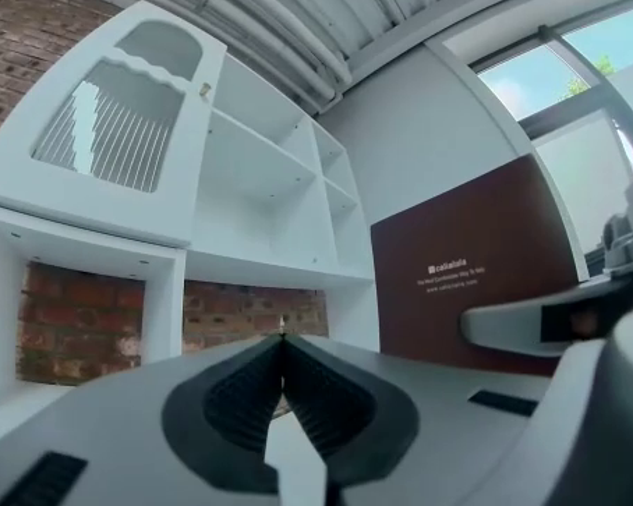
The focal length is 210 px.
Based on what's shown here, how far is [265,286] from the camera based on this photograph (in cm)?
73.5

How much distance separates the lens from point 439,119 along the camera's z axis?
0.989 metres

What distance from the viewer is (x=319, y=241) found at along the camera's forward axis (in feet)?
2.005

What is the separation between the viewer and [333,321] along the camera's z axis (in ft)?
2.888

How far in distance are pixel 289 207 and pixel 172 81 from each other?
0.499 metres

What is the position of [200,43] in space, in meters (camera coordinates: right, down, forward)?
(-0.282, -0.548, 0.337)

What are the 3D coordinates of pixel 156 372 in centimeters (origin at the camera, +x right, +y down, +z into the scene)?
(-5.8, 4.8, 6.1)

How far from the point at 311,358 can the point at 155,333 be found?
314 mm

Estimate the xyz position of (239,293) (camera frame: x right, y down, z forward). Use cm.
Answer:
(-24.8, 13.6, 65.1)

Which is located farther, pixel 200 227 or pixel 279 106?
pixel 279 106

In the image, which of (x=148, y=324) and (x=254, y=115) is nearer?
(x=148, y=324)

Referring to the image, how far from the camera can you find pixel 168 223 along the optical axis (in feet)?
0.748

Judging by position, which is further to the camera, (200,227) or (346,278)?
(346,278)

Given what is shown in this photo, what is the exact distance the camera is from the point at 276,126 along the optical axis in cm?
74.4

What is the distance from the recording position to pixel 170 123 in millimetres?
258

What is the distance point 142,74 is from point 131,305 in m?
0.510

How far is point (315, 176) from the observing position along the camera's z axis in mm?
645

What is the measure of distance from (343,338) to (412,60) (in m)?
1.766

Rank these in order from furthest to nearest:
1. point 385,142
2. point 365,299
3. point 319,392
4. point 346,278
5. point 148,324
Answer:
1. point 385,142
2. point 365,299
3. point 346,278
4. point 148,324
5. point 319,392

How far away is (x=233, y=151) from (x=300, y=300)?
63.0 centimetres

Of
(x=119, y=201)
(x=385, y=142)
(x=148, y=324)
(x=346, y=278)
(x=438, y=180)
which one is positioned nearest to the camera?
(x=119, y=201)

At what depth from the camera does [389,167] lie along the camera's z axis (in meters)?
1.160

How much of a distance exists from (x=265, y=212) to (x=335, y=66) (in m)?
1.064
